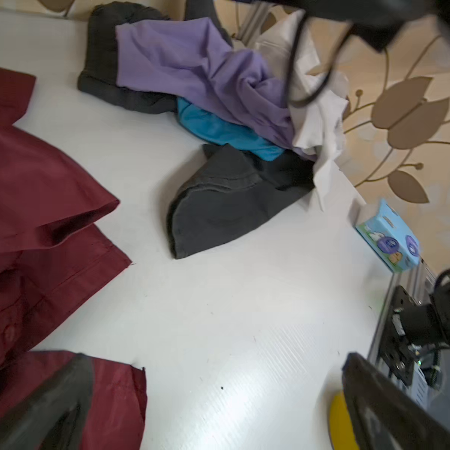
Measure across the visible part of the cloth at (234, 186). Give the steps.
Physical size ≈ 12.8 cm
Endpoints: (221, 147), (250, 231)
Size in the image = √((250 − 221)² + (231 − 147)²) = 89 px
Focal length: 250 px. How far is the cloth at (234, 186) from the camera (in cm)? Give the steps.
Depth = focal length × physical size / size in the image = 250 × 12.8 / 89 = 36.0 cm
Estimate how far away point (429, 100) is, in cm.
58.3
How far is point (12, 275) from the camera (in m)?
0.204
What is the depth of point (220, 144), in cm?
44.0
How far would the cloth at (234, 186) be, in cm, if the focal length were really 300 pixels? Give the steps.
Depth = focal length × physical size / size in the image = 300 × 12.8 / 89 = 43.1 cm
